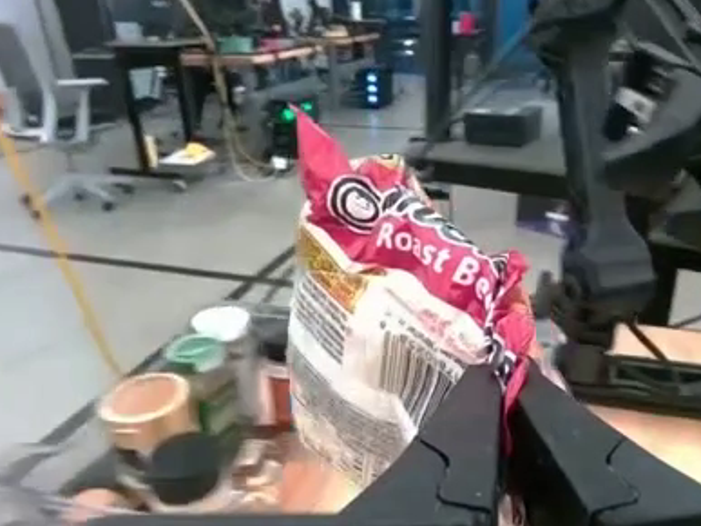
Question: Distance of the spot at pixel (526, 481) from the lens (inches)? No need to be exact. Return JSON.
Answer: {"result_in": 3}

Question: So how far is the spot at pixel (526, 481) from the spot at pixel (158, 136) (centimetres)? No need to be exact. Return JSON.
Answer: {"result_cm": 468}

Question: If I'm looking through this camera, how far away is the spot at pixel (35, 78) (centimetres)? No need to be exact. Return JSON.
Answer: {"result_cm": 364}

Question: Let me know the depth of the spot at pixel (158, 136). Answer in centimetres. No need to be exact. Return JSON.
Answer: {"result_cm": 446}

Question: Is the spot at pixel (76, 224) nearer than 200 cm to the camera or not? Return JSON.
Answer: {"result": false}

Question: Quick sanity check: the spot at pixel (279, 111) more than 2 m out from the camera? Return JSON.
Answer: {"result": true}

